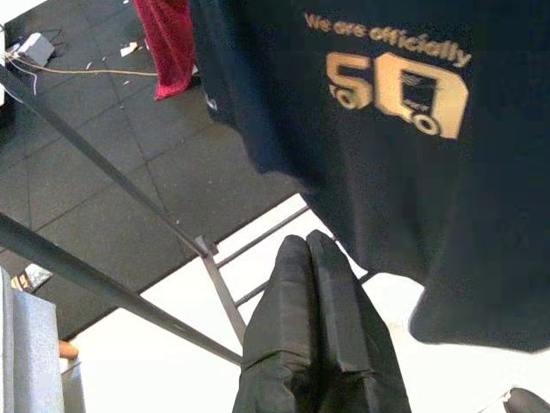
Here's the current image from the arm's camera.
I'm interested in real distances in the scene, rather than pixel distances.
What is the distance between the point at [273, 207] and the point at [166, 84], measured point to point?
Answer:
78.6 cm.
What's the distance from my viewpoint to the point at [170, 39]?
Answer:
124.8 cm.
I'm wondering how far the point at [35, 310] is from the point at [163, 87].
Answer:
97.8 cm.
